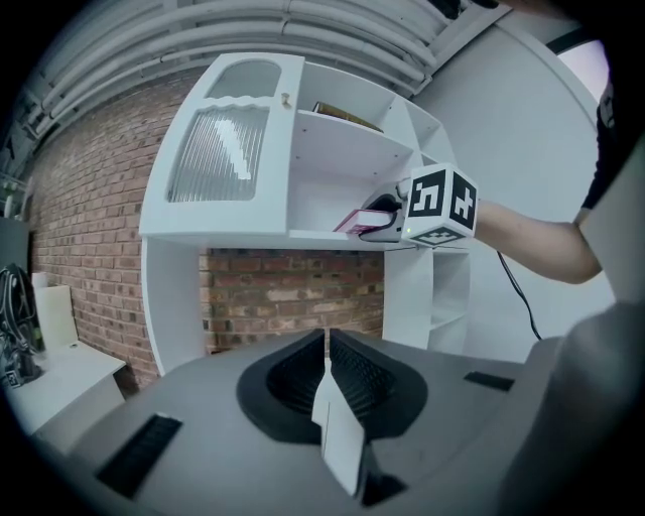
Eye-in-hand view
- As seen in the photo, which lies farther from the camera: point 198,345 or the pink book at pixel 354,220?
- point 198,345
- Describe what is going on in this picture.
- A person's arm on the right holds a gripper device with a marker cube, which is at a pinkish-red book in a white wall cabinet in front of a brick wall.
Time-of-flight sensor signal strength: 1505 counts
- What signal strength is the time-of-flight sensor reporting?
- 1505 counts
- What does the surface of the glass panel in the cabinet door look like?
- It has narrow vertical ridges running down it.
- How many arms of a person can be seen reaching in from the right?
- One arm
